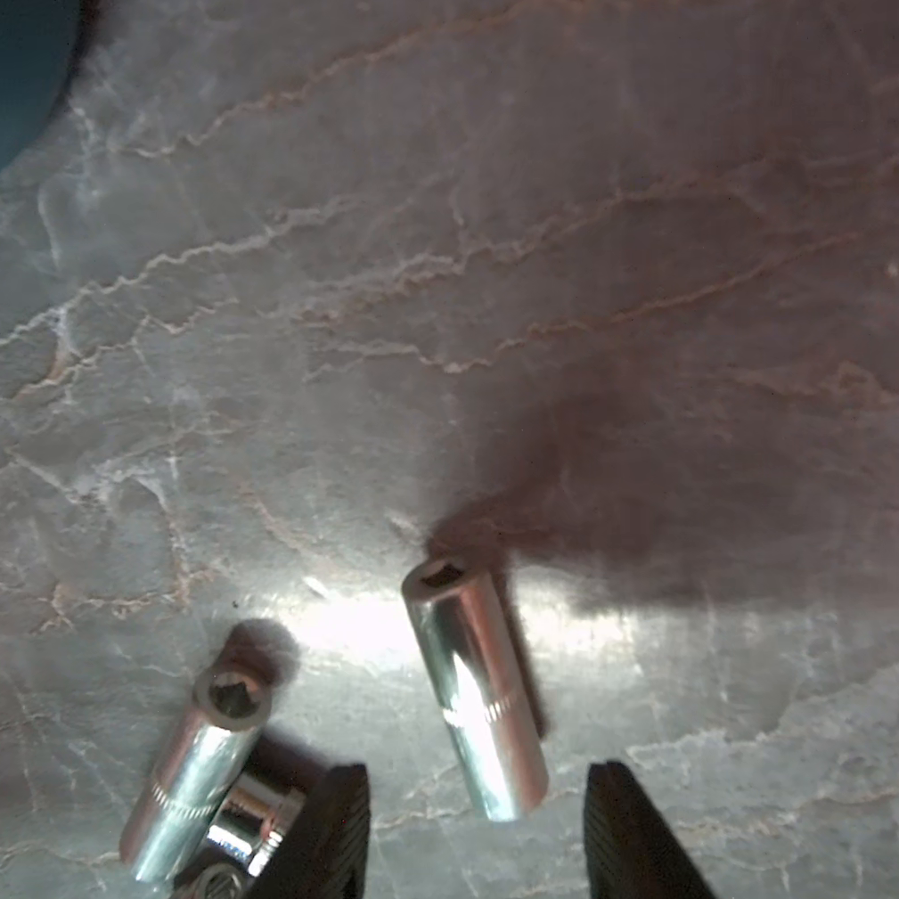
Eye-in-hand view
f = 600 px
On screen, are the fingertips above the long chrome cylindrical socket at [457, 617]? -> No
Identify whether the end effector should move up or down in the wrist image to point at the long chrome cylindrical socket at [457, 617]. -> Up
